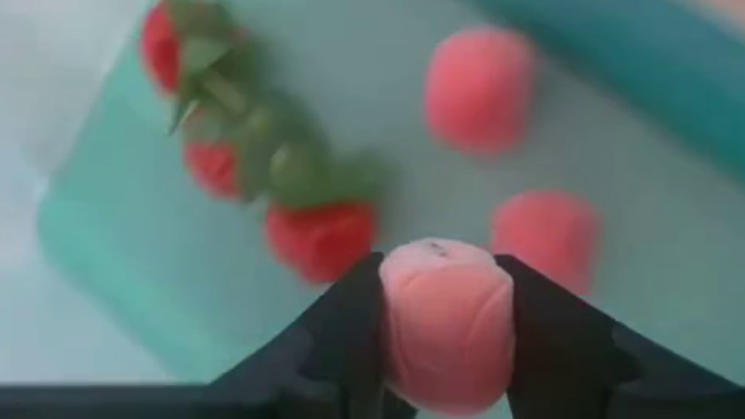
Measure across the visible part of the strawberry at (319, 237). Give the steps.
Actual size ≈ 2.2 cm
Edges: (319, 208), (321, 282)
Apparent size = √((321 − 319)² + (282 − 208)²) = 74 px
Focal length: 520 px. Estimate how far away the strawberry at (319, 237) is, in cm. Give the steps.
Distance from the camera = focal length × actual size ÷ apparent size = 520 × 2.2 ÷ 74 = 15.5 cm
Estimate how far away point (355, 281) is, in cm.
8.8
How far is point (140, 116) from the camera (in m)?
0.193
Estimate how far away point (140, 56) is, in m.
0.192
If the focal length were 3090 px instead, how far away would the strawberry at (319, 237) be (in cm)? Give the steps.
Distance from the camera = focal length × actual size ÷ apparent size = 3090 × 2.2 ÷ 74 = 91.9 cm
